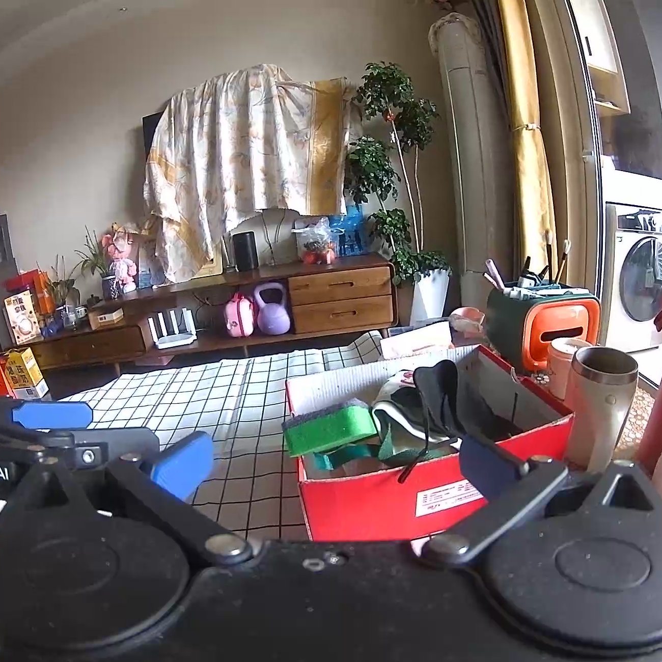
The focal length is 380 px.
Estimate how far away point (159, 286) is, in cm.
191.8
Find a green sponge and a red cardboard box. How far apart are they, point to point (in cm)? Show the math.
Green sponge: pixel (327, 428), depth ≈ 28.7 cm
Red cardboard box: pixel (370, 506), depth ≈ 29.6 cm
Gap across the image ≈ 7.9 cm
Depth gap = 29.6 - 28.7 = 0.9 cm
Straight-line distance = √(gap across the image² + depth gap²) = √(7.9² + 0.9²) = 8.0 cm
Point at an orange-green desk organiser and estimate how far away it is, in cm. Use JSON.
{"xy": [520, 329], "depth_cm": 55.5}
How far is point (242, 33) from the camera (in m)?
1.513
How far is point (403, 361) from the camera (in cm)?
48.3
